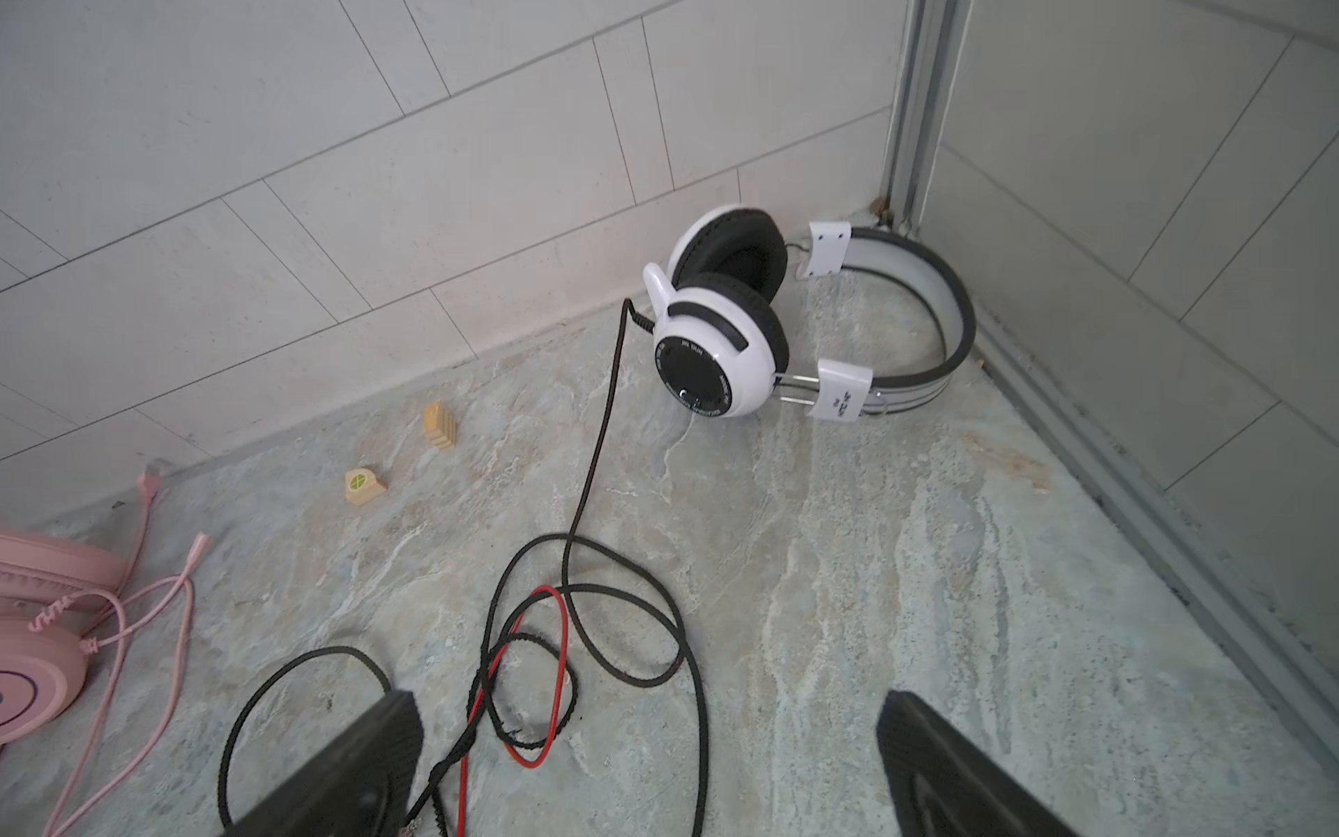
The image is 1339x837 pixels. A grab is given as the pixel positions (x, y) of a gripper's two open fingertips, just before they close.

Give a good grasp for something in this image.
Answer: [[345, 513], [385, 467]]

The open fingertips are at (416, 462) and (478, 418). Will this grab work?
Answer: Yes

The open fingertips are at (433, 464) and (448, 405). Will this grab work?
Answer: Yes

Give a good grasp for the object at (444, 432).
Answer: [[437, 460], [460, 406]]

